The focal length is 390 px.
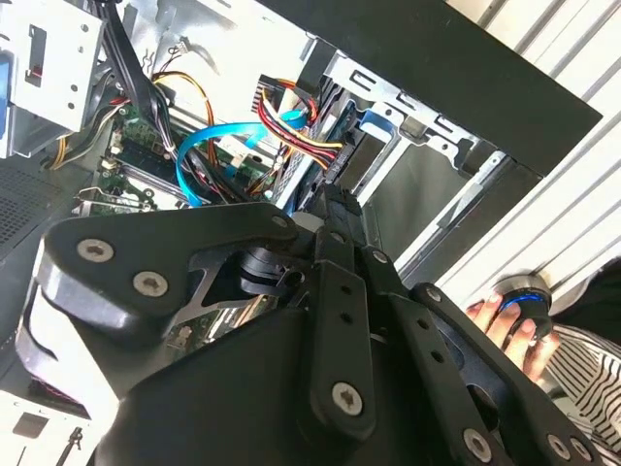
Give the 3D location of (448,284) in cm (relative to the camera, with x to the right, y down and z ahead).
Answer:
(17.2, 6.6, 47.2)

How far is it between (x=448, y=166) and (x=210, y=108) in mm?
201

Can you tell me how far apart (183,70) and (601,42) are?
13.78 inches

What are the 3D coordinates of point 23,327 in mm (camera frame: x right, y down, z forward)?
(-54, 18, 73)

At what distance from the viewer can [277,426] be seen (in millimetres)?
60

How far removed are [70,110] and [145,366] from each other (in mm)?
181

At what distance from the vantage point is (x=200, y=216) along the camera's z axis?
0.10m

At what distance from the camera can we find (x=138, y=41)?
0.27 metres

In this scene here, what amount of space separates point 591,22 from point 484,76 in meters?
0.23

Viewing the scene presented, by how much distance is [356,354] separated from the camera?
0.07m

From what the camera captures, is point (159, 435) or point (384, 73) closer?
point (159, 435)

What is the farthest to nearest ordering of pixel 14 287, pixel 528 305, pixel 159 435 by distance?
1. pixel 528 305
2. pixel 14 287
3. pixel 159 435

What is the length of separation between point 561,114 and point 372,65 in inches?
3.52

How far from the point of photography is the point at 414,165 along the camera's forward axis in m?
0.33

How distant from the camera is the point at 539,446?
0.253 feet

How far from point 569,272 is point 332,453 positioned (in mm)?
498

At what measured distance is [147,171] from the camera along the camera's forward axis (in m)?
0.34

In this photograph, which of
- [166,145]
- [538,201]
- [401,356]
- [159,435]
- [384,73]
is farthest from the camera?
[538,201]

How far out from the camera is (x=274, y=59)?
1.078 ft

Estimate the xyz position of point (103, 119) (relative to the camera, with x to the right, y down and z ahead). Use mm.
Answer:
(-184, -100, 343)

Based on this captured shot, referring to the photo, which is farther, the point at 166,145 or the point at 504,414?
the point at 166,145

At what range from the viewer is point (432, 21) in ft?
0.51

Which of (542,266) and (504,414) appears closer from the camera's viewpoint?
(504,414)
